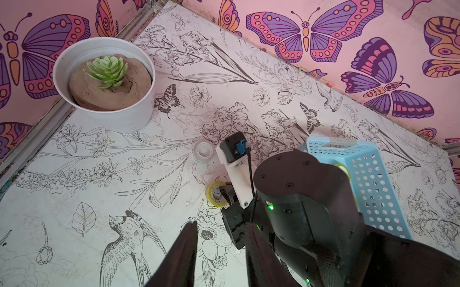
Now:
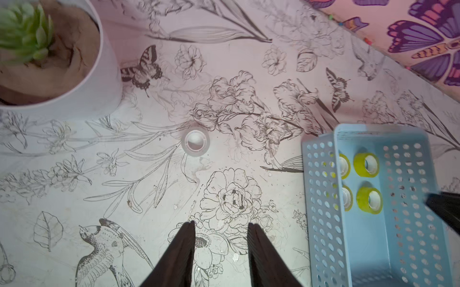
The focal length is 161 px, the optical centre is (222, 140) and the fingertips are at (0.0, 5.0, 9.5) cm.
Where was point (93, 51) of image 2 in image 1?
[144, 84]
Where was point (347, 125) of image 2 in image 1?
[315, 137]
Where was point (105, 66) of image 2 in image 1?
[152, 92]
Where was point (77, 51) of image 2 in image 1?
[134, 83]
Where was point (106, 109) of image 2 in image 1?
[139, 125]
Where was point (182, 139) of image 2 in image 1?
[194, 149]
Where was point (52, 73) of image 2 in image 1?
[119, 95]
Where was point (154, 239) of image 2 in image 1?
[169, 230]
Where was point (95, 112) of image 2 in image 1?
[132, 126]
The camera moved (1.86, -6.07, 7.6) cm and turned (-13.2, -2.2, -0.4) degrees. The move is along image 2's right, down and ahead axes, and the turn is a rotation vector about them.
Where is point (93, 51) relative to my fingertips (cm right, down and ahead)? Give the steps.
Match in image 1: (144, 84)
Lens distortion: small
Without the rotation = (144, 84) rotated by (13.2, 2.2, 0.4) degrees = (144, 39)
Parallax in x = 144 − 93 = 51 px
Pixels from centre = 144 − 222 = -78 px
Depth = (focal length × move right − pixels from centre × move ahead) / parallax = (161 × 1.86 − (-78) × 7.6) / 51 = (299.46 − (-592.8)) / 51 = 892.26 / 51 = 17.5 cm
Right of the camera ≈ -14.0 cm
Down from the camera ≈ -9.1 cm
Offset = (right, down, depth) − fingertips = (-14.0, -9.1, 17.5) − (0.0, 5.0, 9.5) = (-14.0, -14.1, 8.0) cm
If I closed now, would that point be between the fingertips? no
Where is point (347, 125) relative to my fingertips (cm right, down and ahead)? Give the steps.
Match in image 1: (315, 137)
Lens distortion: small
Without the rotation = (315, 137) rotated by (13.2, 2.2, 0.4) degrees = (327, 99)
Parallax in y = 99 − 125 = -26 px
Pixels from centre = 99 − 140 = -41 px
Depth = (focal length × move down − pixels from centre × move ahead) / parallax = (161 × (-6.07) − (-41) × 7.6) / (-26) = (-977.27 − (-311.6)) / (-26) = -665.67 / (-26) = 25.6 cm
Right of the camera = (x − centre x) × depth / focal length = (347 − 222) × 25.6 / 161 = 19.9 cm
Down from the camera = (y − centre y) × depth / focal length = (125 − 140) × 25.6 / 161 = -2.4 cm
Offset = (right, down, depth) − fingertips = (19.9, -2.4, 25.6) − (0.0, 5.0, 9.5) = (19.9, -7.4, 16.1) cm
If I closed now, would that point be between the fingertips? no
